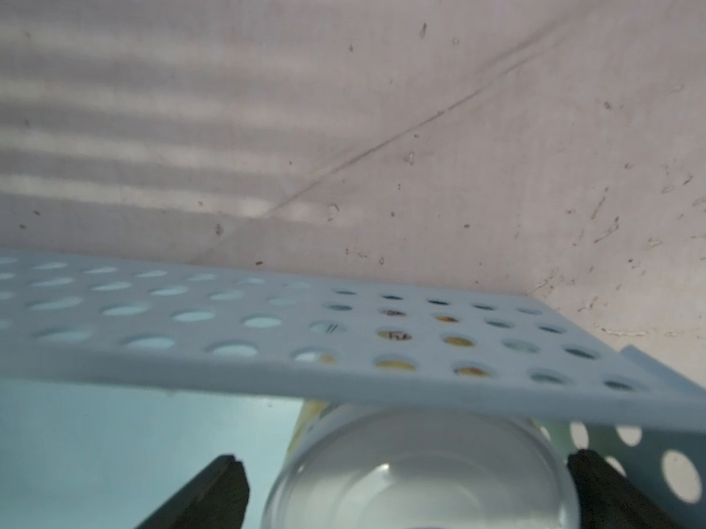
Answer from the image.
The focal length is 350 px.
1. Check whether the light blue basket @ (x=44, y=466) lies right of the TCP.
no
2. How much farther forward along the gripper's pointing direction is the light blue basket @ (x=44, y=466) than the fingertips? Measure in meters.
I'd say 0.032 m.
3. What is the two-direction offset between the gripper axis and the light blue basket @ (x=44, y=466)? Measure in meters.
Shift 0.151 m to the left and 0.045 m down.
